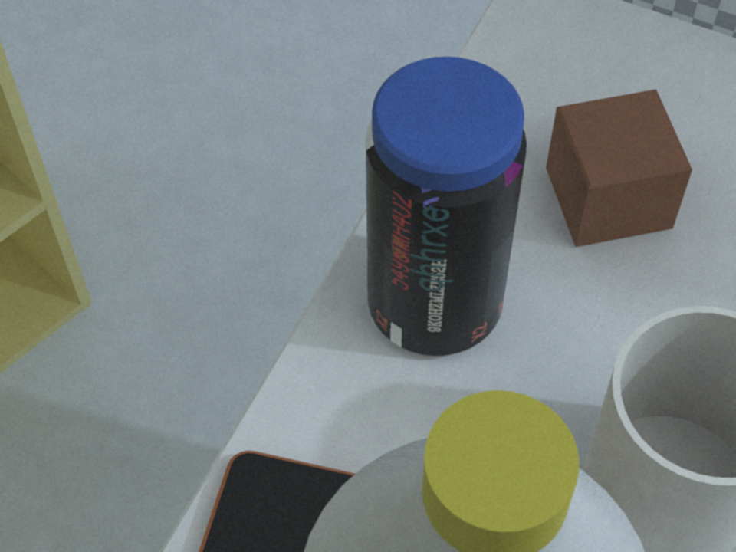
- Is the cube at pixel (617, 167) less than 40 centimeters from the camera? Answer yes or no.
= No.
- From the camera's point of view, how much farther is the spot at pixel (399, 315) than the jar at pixel (441, 202)? (in centimetres) Just the number.
= 8.0
- How far does the camera sit from the spot at pixel (406, 321)? (in centimetres) Just the number.
= 59.6
- Which lies at a shorter distance from the camera: the spot at pixel (589, 79) or the spot at pixel (317, 279)?
= spot at pixel (589, 79)
- Checking: how far is the spot at pixel (573, 159) from my camera right now? (in centimetres) Just the number.
= 63.0
- Depth to the spot at pixel (447, 340), please. (in centimetres) Just the number.
= 60.4
- Please tell me the depth of the spot at pixel (563, 126) as seen from the camera. (in centimetres) Just the number.
= 63.5
